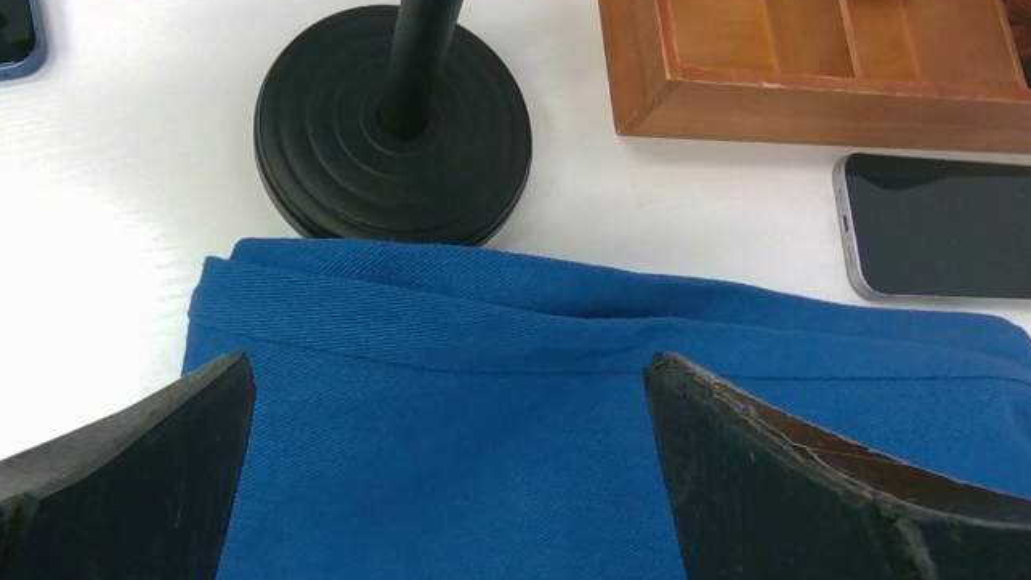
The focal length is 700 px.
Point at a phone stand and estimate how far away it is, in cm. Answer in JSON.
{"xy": [392, 130], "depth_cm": 27.0}
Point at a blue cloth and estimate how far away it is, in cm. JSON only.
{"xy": [452, 542], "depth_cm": 23.1}
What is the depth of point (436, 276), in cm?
22.7
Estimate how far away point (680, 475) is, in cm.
12.8
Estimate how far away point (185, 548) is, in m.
0.11
